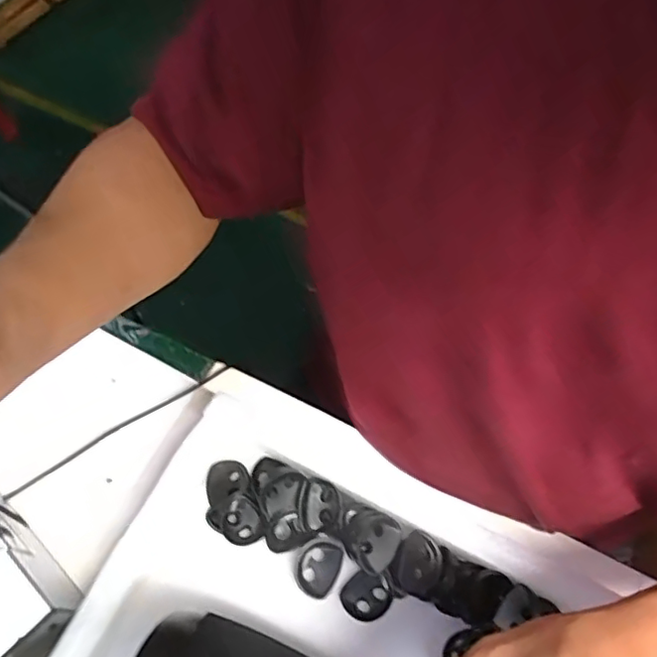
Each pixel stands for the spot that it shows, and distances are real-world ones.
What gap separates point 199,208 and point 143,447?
185mm

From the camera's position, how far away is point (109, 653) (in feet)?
1.121

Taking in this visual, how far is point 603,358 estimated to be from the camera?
0.833 ft

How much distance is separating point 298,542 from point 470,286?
219 millimetres

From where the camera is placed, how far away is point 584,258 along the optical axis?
0.739ft

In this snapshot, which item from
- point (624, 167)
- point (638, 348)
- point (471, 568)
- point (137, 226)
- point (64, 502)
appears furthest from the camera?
point (64, 502)

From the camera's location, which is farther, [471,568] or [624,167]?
[471,568]

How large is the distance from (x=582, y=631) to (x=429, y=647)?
5.94 inches

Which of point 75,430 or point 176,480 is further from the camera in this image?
point 75,430

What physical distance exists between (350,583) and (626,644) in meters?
0.174

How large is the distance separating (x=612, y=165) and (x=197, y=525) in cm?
32.9

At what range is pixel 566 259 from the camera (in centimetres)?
22.9

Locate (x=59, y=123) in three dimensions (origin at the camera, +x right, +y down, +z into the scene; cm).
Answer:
(-77.5, -59.0, 160.3)

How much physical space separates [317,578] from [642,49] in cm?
33.7

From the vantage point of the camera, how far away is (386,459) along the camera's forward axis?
0.431m

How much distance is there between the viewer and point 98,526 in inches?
16.06

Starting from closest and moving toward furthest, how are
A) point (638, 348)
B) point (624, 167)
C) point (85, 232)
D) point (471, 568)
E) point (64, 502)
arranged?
point (624, 167) < point (638, 348) < point (85, 232) < point (471, 568) < point (64, 502)

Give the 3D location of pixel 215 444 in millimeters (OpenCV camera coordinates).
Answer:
(-81, 83, 400)

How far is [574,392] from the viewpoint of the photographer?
278 mm

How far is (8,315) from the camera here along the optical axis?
237mm

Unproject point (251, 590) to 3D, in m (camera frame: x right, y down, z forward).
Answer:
(-0.051, 0.174, 0.371)

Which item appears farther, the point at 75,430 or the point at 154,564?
the point at 75,430

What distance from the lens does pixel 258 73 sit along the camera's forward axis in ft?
0.934
